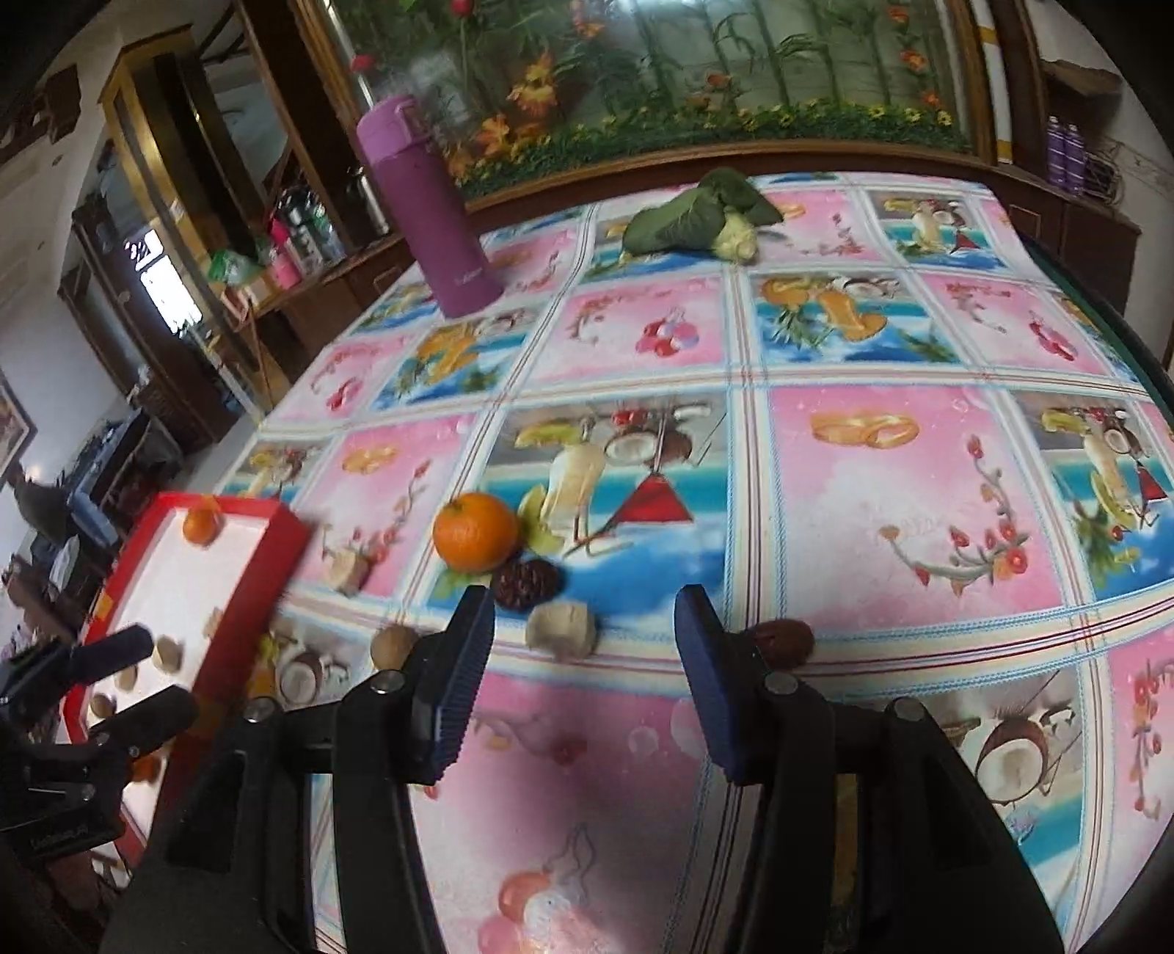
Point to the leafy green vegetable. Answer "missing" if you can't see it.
column 698, row 213

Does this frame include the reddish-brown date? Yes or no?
yes

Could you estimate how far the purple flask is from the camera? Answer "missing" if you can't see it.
approx. 32.7 cm

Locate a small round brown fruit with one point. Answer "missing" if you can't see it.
column 395, row 644

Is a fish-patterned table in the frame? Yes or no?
no

